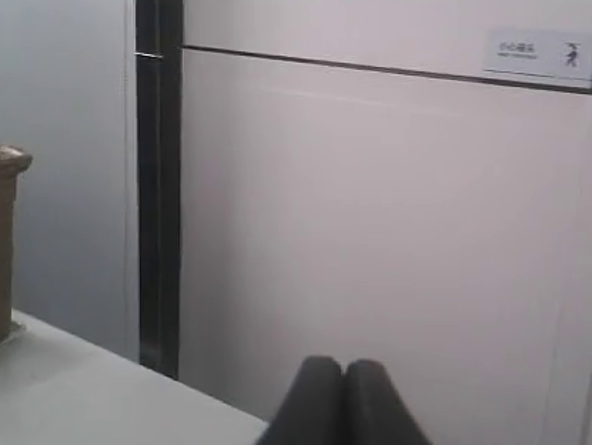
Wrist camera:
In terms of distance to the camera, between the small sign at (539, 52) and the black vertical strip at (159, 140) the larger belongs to the black vertical strip.
